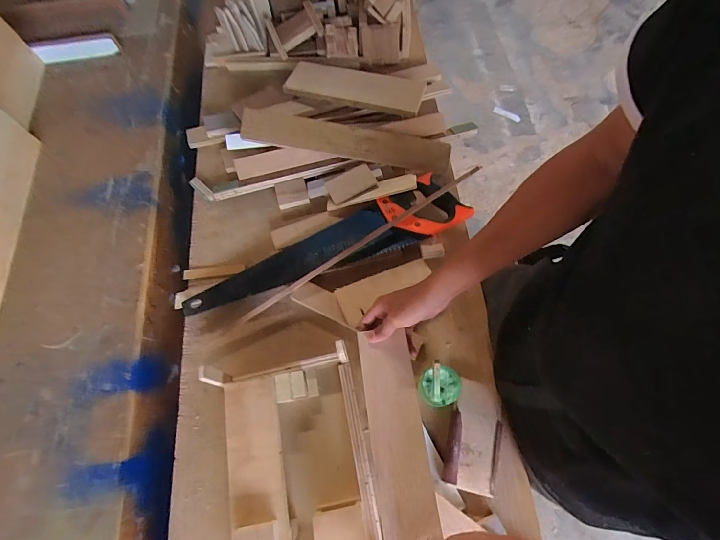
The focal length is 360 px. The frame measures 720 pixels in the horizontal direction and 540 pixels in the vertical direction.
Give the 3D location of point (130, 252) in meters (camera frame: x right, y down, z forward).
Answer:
(-0.427, -0.033, 0.676)

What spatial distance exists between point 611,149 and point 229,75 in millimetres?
792

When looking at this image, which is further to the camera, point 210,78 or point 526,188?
point 210,78

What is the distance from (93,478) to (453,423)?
0.546m

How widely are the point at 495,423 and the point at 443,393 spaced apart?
0.086 metres

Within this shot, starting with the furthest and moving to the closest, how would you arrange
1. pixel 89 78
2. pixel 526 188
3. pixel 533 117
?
pixel 533 117, pixel 89 78, pixel 526 188

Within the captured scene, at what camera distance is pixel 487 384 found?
0.564 metres

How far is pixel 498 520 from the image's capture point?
496 mm

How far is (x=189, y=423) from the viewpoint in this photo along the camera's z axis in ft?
1.878

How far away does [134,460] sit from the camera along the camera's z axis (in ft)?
1.877

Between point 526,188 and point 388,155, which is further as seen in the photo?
point 388,155

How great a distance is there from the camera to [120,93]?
0.807 metres

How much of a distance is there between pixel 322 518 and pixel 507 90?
1.916m

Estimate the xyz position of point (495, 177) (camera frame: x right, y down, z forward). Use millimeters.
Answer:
(603, -411, 1620)

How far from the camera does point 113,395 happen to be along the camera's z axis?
0.575m

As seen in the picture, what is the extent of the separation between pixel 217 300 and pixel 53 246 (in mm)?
332

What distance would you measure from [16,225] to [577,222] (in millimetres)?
964

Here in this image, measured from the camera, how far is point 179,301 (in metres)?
0.640

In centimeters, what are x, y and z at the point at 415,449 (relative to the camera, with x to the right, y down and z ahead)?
(7.3, 23.7, 48.0)

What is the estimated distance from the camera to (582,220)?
428 millimetres

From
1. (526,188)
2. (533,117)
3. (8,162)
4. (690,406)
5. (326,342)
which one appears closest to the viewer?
(690,406)

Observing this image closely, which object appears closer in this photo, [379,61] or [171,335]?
[171,335]

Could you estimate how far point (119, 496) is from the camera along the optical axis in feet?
1.773
